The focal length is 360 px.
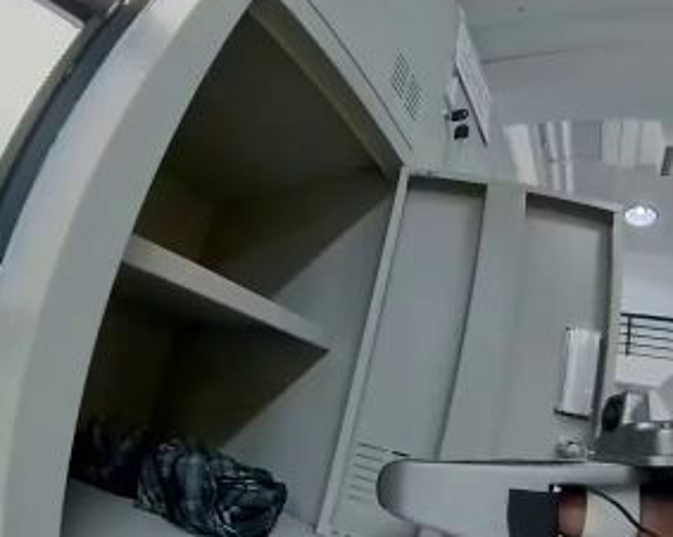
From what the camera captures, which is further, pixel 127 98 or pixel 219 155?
pixel 219 155

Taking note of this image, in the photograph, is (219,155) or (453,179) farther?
(219,155)

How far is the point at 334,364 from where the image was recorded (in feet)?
1.30

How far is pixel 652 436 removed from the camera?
3.89 inches

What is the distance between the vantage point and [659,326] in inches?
197.41

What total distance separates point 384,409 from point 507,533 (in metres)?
0.25

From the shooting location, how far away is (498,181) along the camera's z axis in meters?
0.41

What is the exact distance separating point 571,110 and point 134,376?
7.029 feet

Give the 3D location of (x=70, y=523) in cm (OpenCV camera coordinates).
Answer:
(-19.8, 16.9, 17.8)

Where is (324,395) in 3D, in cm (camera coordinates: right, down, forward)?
(-1.4, 14.1, 38.5)

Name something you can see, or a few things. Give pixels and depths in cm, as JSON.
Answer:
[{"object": "dark folded umbrella", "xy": [186, 485], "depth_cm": 23.9}]

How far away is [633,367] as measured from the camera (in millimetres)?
4986

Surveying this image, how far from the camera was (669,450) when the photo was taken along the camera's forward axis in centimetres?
8.9

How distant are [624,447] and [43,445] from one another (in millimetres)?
263

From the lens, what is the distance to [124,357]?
542mm

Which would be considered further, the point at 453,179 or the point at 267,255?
the point at 267,255

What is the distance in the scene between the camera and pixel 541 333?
1.126 feet

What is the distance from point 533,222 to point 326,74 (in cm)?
26.8
